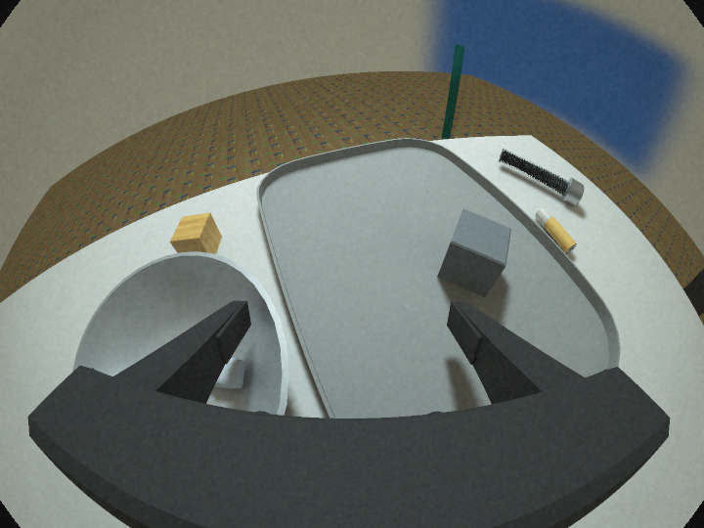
the battery at <555, 230> or the bolt at <565, 188> farther away - The bolt.
the plug at <232, 374> or the tray at <389, 290> farther away - The tray.
the spot at pixel <577, 303> or the spot at pixel <230, 136> farther away - The spot at pixel <230, 136>.
the block at <476, 253> or the spot at pixel <291, 114> farther away - The spot at pixel <291, 114>.
